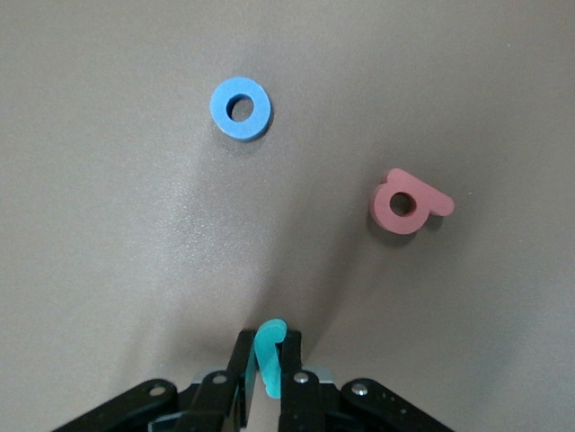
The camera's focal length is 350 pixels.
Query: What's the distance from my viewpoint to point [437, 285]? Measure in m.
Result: approx. 0.158 meters
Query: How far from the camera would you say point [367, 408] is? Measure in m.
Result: approx. 0.100 meters
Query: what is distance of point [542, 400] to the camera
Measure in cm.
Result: approx. 16.3 centimeters
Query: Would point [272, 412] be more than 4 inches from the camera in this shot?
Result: yes
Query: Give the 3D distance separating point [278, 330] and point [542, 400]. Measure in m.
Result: approx. 0.131 meters
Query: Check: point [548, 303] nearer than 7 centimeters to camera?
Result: no
